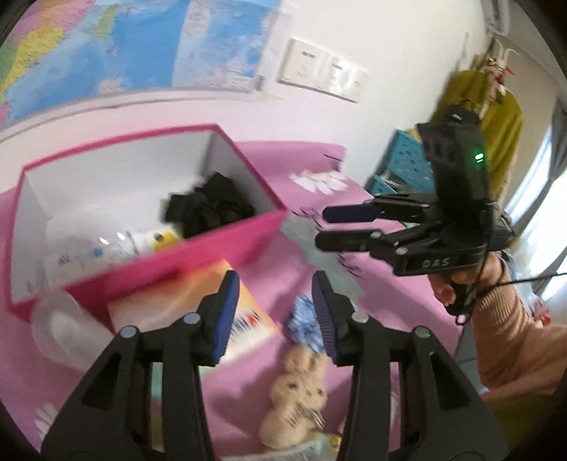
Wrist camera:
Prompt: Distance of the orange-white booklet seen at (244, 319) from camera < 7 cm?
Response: no

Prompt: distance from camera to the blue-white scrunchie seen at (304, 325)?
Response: 20.7 cm

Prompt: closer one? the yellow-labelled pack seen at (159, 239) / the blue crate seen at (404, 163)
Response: the yellow-labelled pack

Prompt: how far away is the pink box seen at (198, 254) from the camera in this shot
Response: 16.6 cm

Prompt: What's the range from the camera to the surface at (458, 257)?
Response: 10.5 cm

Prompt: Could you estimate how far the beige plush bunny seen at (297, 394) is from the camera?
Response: 14.3 cm

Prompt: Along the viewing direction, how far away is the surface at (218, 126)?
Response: 27.1 cm

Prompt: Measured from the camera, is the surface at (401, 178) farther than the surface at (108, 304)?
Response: yes

